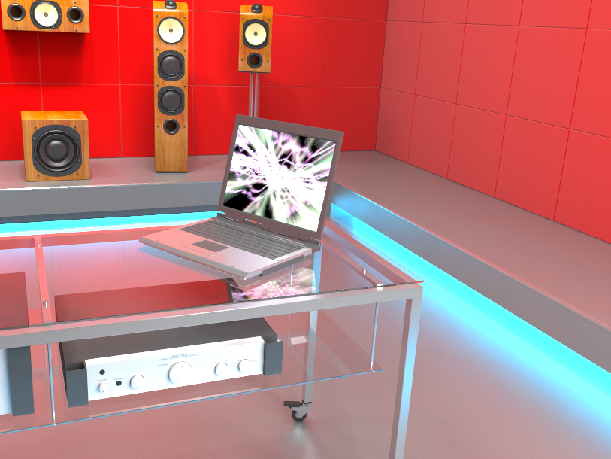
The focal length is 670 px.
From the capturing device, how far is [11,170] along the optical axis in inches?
160

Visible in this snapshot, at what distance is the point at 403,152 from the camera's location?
4992 millimetres

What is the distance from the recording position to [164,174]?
4178 millimetres

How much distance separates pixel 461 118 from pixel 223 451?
9.84 feet

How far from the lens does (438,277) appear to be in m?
3.43

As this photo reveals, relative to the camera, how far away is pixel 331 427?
2107 mm

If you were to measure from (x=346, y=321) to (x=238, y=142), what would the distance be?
1324 mm

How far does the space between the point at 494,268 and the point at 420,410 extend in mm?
889

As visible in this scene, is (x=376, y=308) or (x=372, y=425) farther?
(x=372, y=425)

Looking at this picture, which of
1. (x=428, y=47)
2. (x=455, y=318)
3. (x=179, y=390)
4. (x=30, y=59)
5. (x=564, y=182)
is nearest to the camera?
(x=179, y=390)

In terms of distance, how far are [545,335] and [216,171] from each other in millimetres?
2356

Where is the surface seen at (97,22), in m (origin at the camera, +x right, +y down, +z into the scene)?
(-1.35, -1.34, 4.28)

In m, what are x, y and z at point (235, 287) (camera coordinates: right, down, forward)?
(-0.14, 0.12, 1.36)

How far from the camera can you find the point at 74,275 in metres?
1.38

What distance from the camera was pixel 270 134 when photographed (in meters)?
1.69

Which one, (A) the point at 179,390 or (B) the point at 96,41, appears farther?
(B) the point at 96,41

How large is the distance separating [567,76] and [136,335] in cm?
288

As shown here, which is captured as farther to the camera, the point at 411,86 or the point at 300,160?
the point at 411,86

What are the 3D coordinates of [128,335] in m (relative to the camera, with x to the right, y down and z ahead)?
(-0.37, 0.22, 1.39)

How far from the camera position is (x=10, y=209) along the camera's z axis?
12.0ft

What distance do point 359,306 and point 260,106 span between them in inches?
91.3

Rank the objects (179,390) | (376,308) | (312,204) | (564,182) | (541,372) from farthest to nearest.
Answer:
(564,182) → (541,372) → (312,204) → (376,308) → (179,390)

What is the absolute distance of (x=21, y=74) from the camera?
4.20 meters
